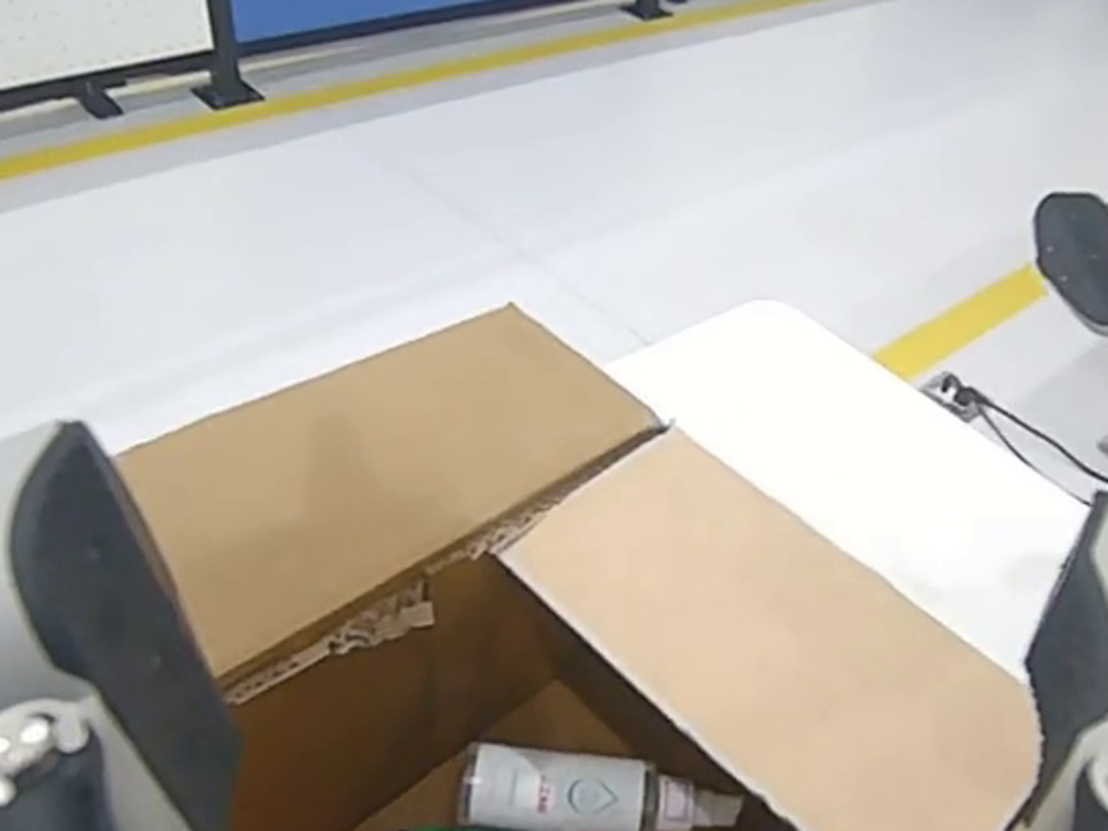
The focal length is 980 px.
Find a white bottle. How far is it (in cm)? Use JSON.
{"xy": [535, 793], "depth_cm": 46.6}
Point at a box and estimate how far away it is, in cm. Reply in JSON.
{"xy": [435, 546], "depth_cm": 41.7}
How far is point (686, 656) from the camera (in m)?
0.400
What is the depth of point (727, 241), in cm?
224.0
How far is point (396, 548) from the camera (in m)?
0.413
